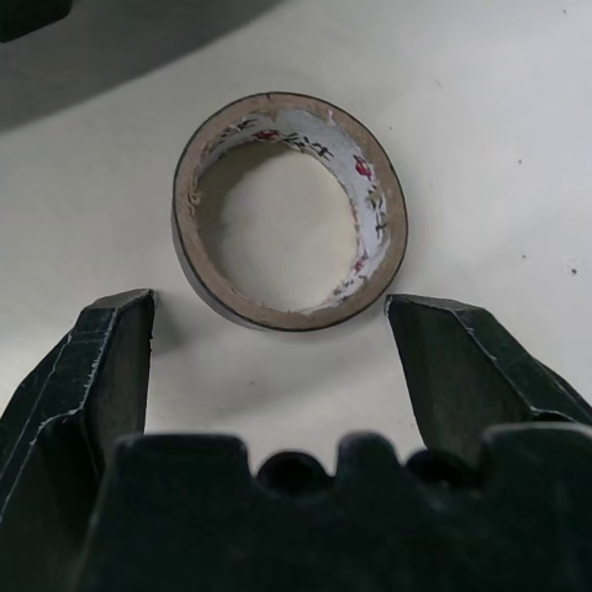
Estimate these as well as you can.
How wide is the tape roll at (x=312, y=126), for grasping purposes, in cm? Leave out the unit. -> 5.0
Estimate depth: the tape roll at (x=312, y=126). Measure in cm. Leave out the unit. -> 11.1
